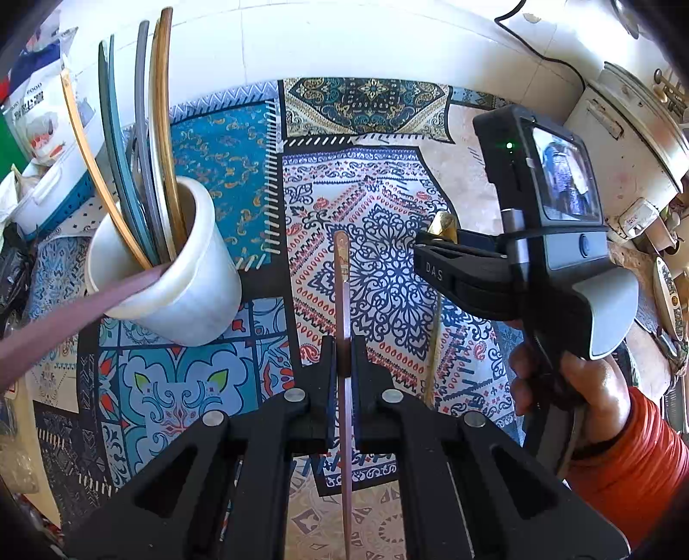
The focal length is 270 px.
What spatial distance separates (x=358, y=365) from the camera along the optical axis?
0.316 feet

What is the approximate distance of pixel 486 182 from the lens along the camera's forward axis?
28.8 cm

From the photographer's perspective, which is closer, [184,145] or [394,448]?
[394,448]

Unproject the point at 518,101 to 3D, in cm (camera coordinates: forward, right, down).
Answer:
(30.4, 29.7, -30.2)

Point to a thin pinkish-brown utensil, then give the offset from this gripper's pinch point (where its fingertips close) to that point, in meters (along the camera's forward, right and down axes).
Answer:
(342, 301), offset (-0.011, -0.001, -0.024)

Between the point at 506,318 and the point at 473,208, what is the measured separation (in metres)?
0.200

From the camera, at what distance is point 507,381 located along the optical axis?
0.605 ft

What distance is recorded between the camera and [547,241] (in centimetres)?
8.1

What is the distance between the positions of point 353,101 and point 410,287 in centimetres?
26.3

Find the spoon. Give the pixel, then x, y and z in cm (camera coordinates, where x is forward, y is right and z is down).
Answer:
[443, 224], at (23.8, 9.4, -5.1)

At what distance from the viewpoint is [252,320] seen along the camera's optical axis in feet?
0.619

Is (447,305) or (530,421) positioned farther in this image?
(447,305)

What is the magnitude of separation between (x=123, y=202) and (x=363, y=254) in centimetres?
18.9

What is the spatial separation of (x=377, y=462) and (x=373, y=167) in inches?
11.13

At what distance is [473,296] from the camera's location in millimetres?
113

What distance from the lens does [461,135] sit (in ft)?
1.108

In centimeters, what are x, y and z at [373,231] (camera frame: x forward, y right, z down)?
(23.6, 2.5, -4.2)

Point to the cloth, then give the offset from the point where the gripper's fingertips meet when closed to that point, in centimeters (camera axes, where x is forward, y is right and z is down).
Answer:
(378, 241), offset (10.1, 2.9, -6.6)

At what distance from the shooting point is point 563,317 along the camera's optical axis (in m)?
0.072

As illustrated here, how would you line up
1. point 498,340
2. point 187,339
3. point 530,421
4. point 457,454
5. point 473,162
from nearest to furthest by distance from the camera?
point 457,454 < point 530,421 < point 187,339 < point 498,340 < point 473,162
